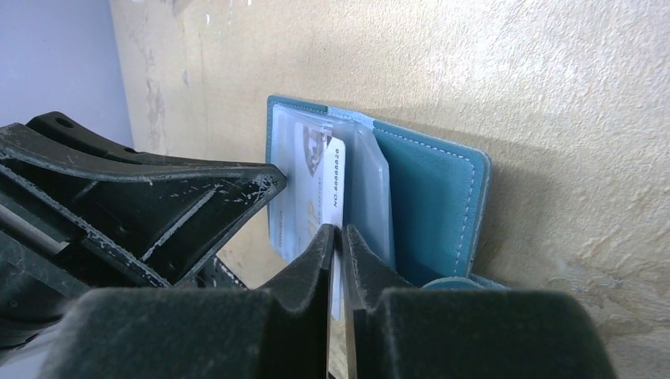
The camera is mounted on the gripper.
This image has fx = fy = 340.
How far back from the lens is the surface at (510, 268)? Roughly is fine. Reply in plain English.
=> The surface at (510, 268) sits about 117mm away.
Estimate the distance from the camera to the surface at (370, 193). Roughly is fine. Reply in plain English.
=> The depth is 135mm.
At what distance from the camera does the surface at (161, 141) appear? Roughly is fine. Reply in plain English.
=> About 450mm.
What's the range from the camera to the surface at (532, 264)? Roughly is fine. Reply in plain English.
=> Around 111mm.
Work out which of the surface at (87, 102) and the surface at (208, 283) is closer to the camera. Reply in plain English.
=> Pretty sure it's the surface at (208, 283).
